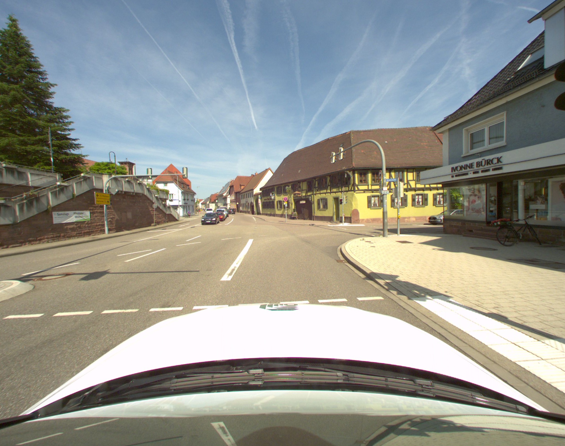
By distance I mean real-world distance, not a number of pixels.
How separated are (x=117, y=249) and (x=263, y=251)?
23.9 ft

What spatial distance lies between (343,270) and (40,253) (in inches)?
572

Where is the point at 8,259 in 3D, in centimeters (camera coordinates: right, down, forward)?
(-1190, 154, 988)

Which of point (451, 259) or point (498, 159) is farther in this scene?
point (498, 159)

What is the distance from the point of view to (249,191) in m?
60.0

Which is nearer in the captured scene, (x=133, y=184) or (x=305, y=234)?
(x=305, y=234)

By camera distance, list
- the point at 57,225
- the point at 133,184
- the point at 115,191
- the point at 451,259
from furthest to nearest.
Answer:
the point at 133,184, the point at 115,191, the point at 57,225, the point at 451,259

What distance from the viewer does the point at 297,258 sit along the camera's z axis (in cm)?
839

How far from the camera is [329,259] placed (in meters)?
7.98

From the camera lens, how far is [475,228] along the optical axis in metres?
12.1

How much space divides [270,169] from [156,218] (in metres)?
32.5

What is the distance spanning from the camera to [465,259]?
6.96 metres

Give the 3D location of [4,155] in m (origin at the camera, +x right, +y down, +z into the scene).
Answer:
(-23.67, -5.64, 19.07)

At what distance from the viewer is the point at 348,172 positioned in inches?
1093

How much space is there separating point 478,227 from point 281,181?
32.8 m

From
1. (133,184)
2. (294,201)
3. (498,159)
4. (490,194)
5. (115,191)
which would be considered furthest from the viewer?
(294,201)

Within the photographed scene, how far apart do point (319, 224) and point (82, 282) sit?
2422 cm

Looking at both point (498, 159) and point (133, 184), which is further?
point (133, 184)

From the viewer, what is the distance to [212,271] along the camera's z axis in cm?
654

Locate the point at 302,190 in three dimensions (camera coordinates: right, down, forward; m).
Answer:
(3.01, -4.98, 35.92)

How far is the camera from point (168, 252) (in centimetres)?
983

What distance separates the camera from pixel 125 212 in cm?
2424

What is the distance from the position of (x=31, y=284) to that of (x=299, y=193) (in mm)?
32592
